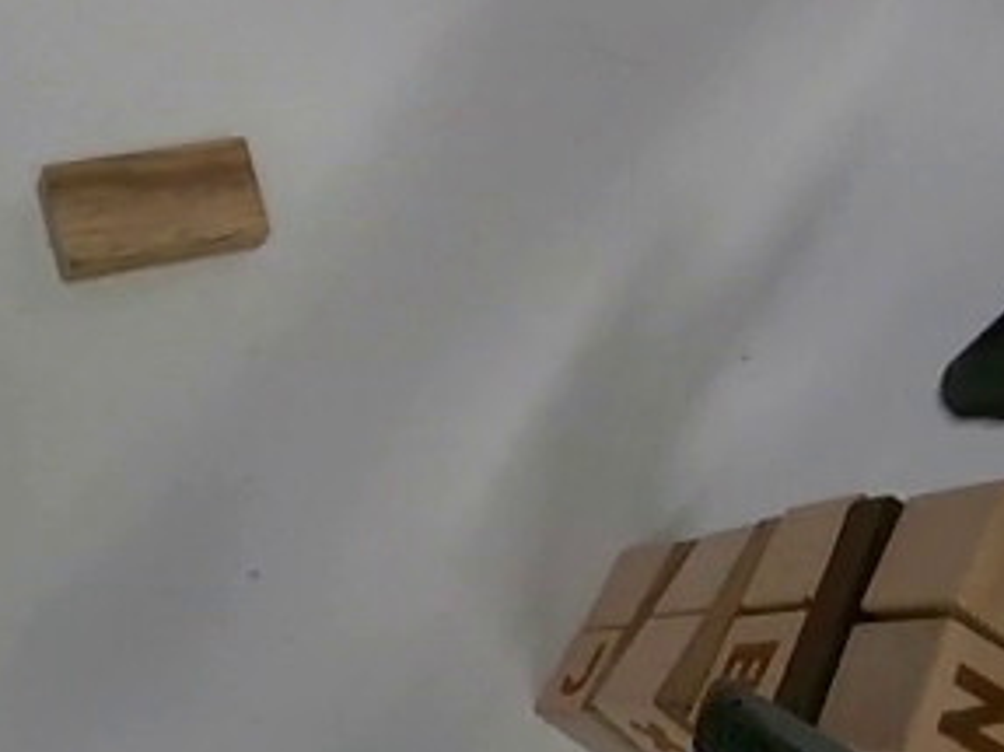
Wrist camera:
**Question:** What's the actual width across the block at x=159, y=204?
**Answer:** about 3.2 cm

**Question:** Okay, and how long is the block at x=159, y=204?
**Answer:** about 6.0 cm

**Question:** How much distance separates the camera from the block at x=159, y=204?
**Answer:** about 38.0 cm

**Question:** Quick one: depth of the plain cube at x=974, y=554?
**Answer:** about 27.4 cm

